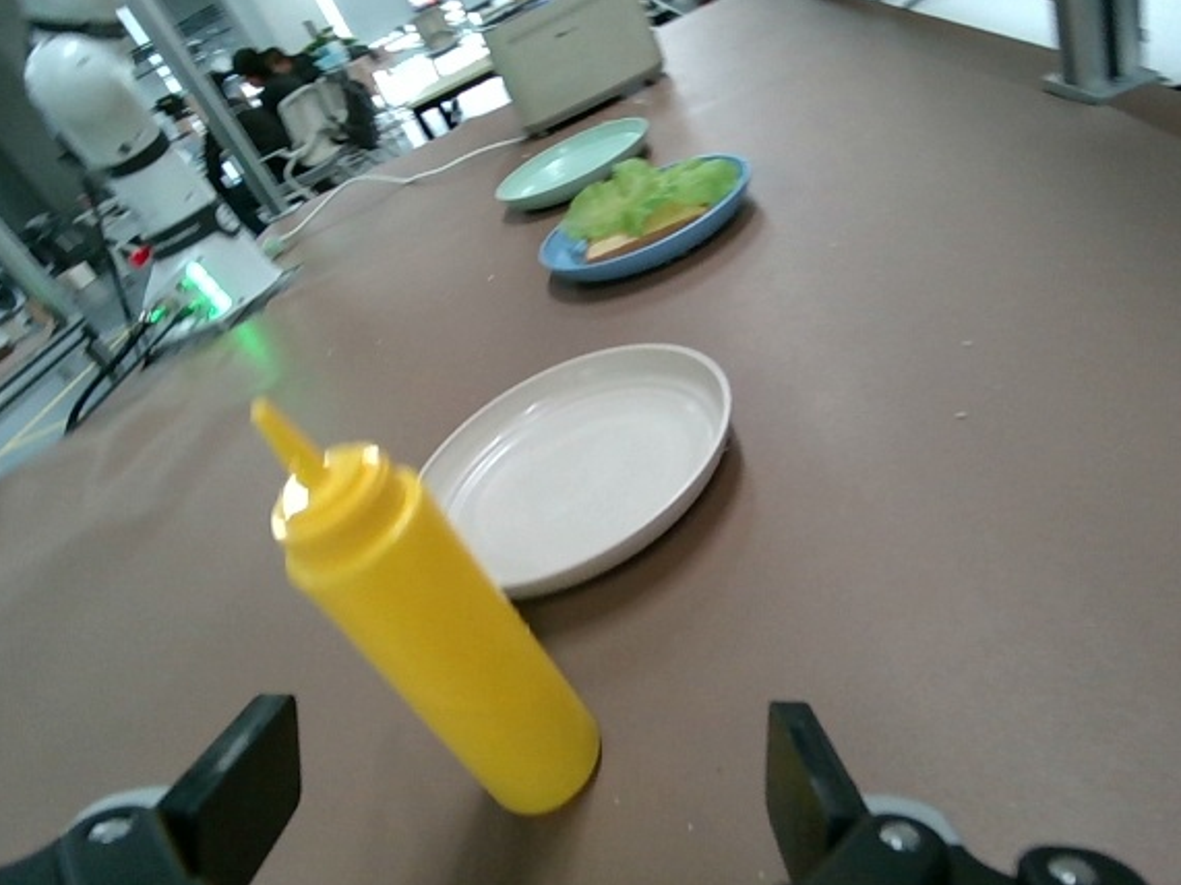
How far does the lettuce lie from the point of view of this shot? Use a full sentence.
In camera coordinates, the lettuce has a depth of 0.70 metres.
Please estimate the real-world length of the lettuce, taking its longest visible dimension. Tell me briefly.
In real life, the lettuce is about 0.15 metres long.
I need to know which of the blue plate at 561,255 and the yellow bottle is farther from the camera. Use a full sentence.
Checking the blue plate at 561,255 against the yellow bottle, the farther from the camera turns out to be the blue plate.
